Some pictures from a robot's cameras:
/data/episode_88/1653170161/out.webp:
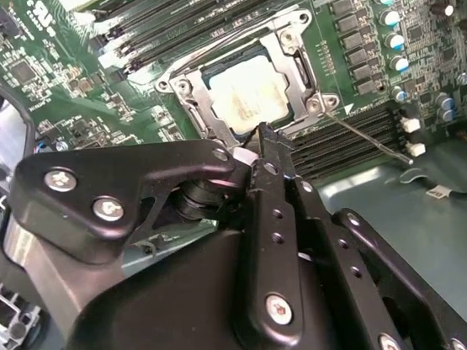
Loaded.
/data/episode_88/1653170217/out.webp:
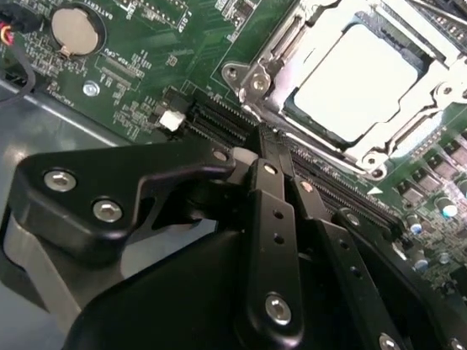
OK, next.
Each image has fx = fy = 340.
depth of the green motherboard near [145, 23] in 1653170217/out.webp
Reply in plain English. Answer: Maybe 144 mm.
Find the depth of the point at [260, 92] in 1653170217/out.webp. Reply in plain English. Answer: Estimated at 150 mm.
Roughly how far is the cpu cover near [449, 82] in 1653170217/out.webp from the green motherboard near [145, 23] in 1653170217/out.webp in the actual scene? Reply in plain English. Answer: Just about 135 mm.
